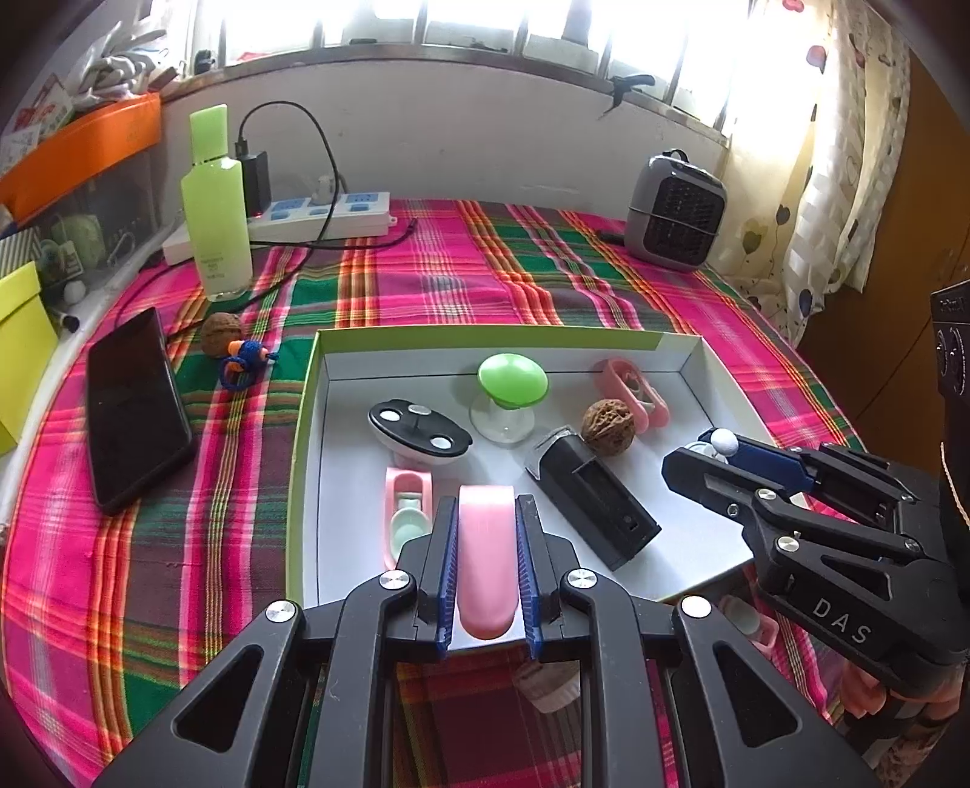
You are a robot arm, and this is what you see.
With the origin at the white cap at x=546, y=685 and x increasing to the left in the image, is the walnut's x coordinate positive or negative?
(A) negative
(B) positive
B
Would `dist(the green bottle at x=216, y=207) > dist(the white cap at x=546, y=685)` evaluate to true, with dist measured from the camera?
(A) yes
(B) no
A
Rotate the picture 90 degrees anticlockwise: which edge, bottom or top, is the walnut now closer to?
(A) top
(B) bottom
B
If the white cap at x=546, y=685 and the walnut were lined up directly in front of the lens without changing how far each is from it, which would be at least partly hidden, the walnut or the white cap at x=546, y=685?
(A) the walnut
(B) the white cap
A
